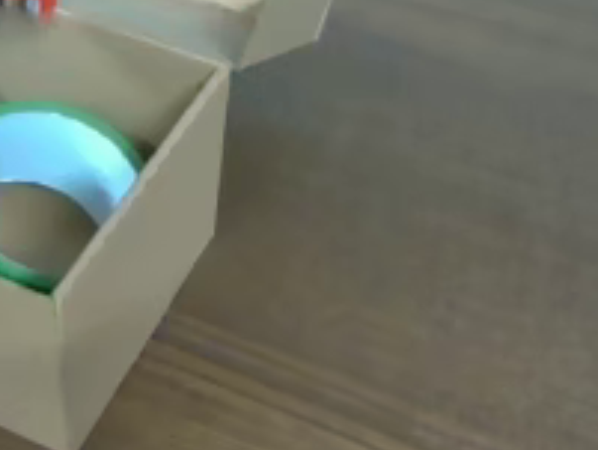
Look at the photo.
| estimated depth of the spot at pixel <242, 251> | 45.3 centimetres |
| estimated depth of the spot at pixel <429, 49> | 57.5 centimetres |
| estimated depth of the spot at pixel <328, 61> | 55.7 centimetres |
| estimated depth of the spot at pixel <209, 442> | 38.4 centimetres |
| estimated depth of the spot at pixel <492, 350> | 43.4 centimetres |
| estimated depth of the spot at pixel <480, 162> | 51.6 centimetres |
